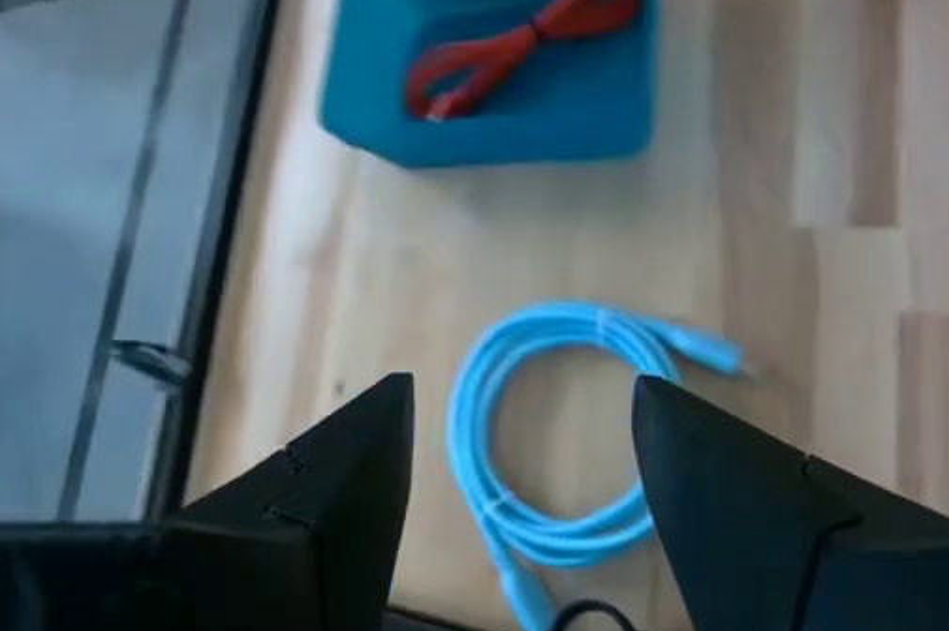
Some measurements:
Is the blue bin seen at (x=589, y=89) leftward or rightward of the gripper? Reply in plain English.
right
Which vertical adjustment, up or down in the camera picture, aims the jaws straight at the blue bin seen at (x=589, y=89)? Reply in plain English.
Shift up, then it points at the blue bin seen at (x=589, y=89).
Please estimate how far the blue bin seen at (x=589, y=89) lies ahead of the gripper tips along its pointing axis. Reply in plain English.
About 29.1 cm, forward only.
